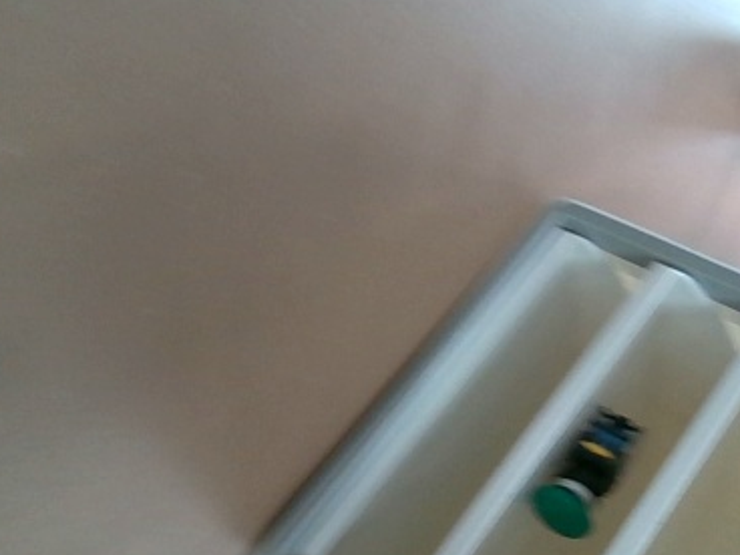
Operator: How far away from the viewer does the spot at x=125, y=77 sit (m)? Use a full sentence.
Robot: Measured from the camera, the spot at x=125, y=77 is 0.236 m away.
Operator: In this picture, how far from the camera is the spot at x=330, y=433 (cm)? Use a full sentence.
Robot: Relative to the camera, the spot at x=330, y=433 sits at a depth of 41.3 cm.
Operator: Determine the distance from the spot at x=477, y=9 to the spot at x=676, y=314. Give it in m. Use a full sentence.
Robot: The direct distance between the spot at x=477, y=9 and the spot at x=676, y=314 works out to 0.212 m.
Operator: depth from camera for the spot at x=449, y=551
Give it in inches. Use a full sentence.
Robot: The distance from the camera to the spot at x=449, y=551 is 14.9 in.
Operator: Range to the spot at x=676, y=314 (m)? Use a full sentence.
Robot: Measured from the camera, the spot at x=676, y=314 is 0.441 m away.
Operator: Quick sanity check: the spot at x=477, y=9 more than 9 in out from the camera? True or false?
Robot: True
